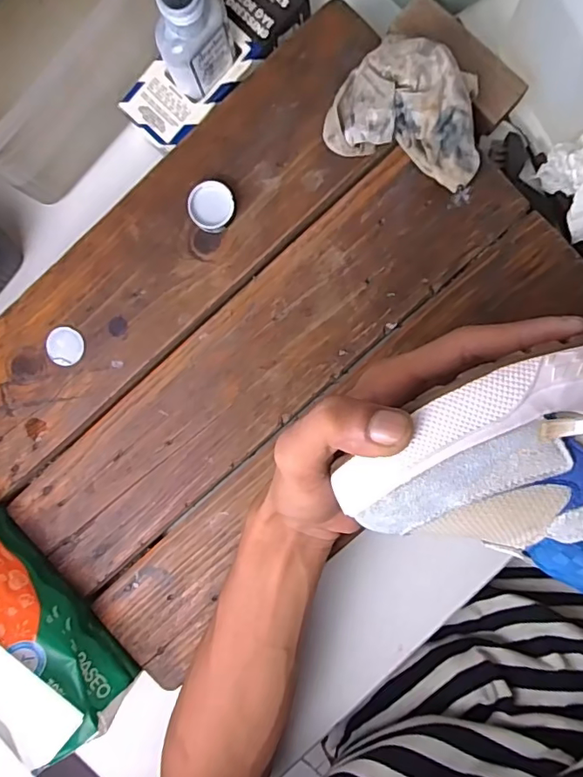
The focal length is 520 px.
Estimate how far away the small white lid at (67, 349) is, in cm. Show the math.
Edges: (64, 325), (64, 367)
Physical size ≈ 2.9 cm
Apparent size = 367 - 325 = 42 px
Depth = focal length × physical size / apparent size = 520 × 2.9 / 42 = 35.9 cm
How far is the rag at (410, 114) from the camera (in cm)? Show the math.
Edges: (326, 114), (480, 164)
Physical size ≈ 10.1 cm
Apparent size = √((480 - 326)² + (164 - 114)²) = 162 px
Depth = focal length × physical size / apparent size = 520 × 10.1 / 162 = 32.4 cm
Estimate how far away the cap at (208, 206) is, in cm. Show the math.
Edges: (211, 179), (211, 233)
Physical size ≈ 3.6 cm
Apparent size = 233 - 179 = 54 px
Depth = focal length × physical size / apparent size = 520 × 3.6 / 54 = 34.7 cm
